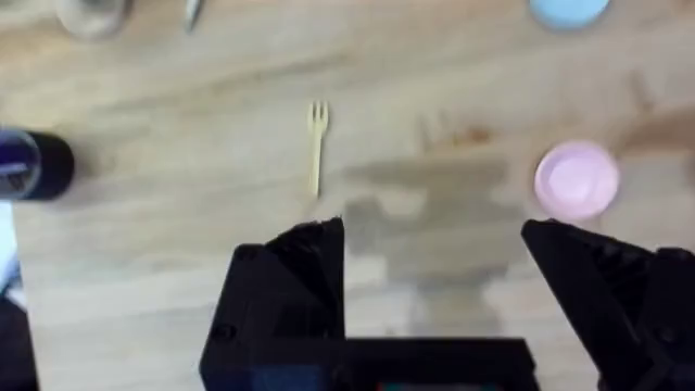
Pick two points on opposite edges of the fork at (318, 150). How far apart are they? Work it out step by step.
Physical span ≈ 11.3 cm
Endpoints: (318, 101), (318, 197)
Span in the image = 197 - 101 = 96 px
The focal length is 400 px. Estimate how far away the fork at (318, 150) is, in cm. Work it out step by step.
Distance from the camera = focal length · physical span / span in the image = 400 · 11.3 / 96 = 47.1 cm
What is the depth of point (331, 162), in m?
0.47
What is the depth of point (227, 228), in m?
0.48
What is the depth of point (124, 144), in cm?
50.9
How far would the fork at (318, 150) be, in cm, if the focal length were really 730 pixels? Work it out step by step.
Distance from the camera = focal length · physical span / span in the image = 730 · 11.3 / 96 = 85.9 cm
